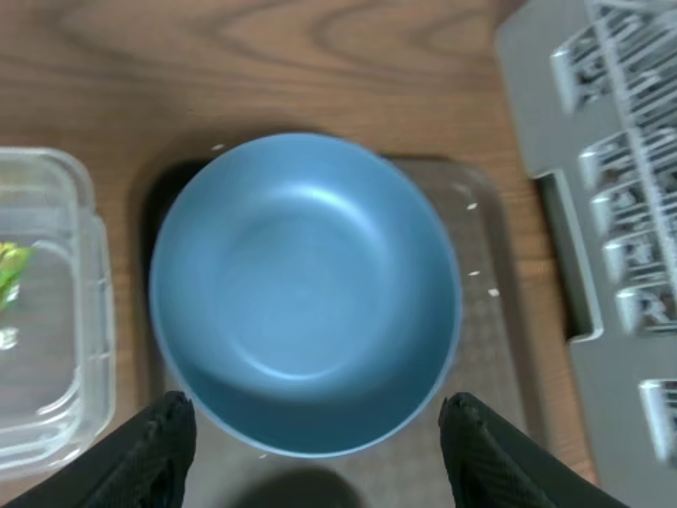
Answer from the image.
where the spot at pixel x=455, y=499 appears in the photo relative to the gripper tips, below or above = below
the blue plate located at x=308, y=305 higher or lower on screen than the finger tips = higher
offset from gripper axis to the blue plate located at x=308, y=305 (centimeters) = left 0.6, down 10.6
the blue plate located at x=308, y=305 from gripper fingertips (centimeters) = 23.5
